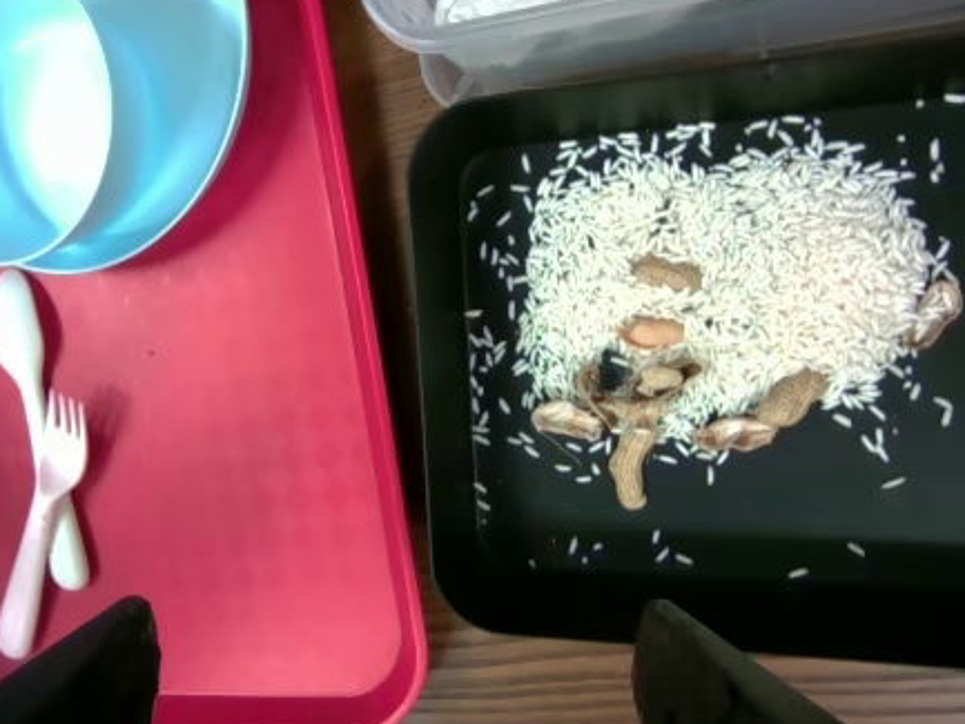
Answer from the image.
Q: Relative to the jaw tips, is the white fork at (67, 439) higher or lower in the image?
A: higher
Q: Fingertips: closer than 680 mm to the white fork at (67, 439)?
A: yes
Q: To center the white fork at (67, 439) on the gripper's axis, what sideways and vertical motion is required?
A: 154 mm to the left, 100 mm down
